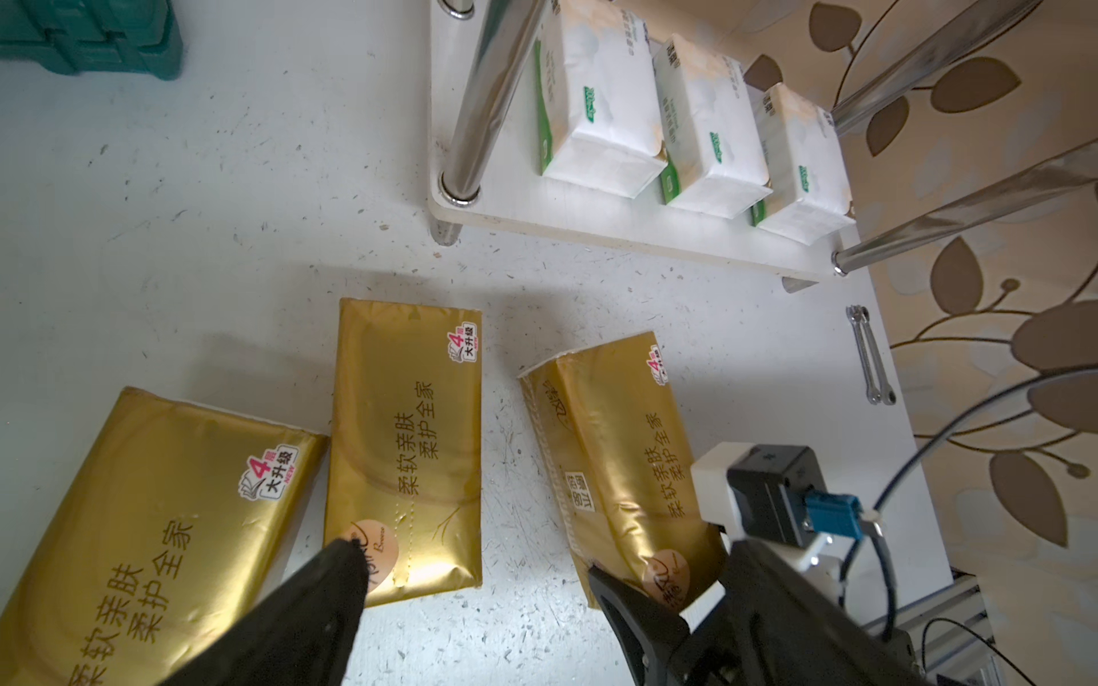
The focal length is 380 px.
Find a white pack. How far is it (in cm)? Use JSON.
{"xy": [600, 132], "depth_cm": 26.6}
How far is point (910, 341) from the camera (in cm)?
62.6
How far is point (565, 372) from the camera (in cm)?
23.4
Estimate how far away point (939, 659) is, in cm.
46.9
